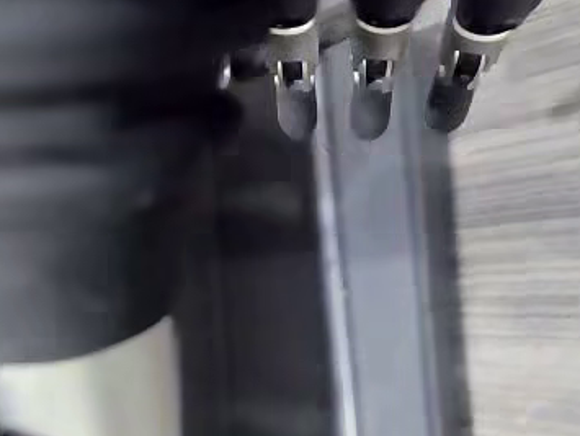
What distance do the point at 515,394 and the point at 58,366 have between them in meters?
0.628

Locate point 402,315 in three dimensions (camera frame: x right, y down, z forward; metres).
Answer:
(0.130, 0.113, 0.563)

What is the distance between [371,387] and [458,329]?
0.162m

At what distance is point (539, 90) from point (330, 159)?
0.267m

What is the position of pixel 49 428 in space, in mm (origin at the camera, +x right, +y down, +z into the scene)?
(-64, 56, 133)

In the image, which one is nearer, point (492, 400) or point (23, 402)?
point (23, 402)

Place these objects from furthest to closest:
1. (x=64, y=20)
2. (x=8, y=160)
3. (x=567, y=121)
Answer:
(x=567, y=121) → (x=8, y=160) → (x=64, y=20)

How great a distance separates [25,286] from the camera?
0.347 feet

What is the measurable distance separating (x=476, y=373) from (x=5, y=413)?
2.055 feet

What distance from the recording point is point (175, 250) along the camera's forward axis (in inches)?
4.84

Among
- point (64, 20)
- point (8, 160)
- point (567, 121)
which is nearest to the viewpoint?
point (64, 20)

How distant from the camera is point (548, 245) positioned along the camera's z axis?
59.5cm

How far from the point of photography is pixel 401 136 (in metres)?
0.563

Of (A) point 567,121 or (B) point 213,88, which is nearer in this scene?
(B) point 213,88

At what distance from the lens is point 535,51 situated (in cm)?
59.8

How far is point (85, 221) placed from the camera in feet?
0.328

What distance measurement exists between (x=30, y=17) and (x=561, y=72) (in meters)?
0.645

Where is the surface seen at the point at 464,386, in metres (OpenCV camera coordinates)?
(0.234, 0.226, 0.654)

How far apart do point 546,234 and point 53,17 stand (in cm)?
63.4

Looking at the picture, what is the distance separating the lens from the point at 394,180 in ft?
1.852

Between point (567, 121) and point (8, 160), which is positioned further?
point (567, 121)

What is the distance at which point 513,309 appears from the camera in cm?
61.9

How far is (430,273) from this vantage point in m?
0.579
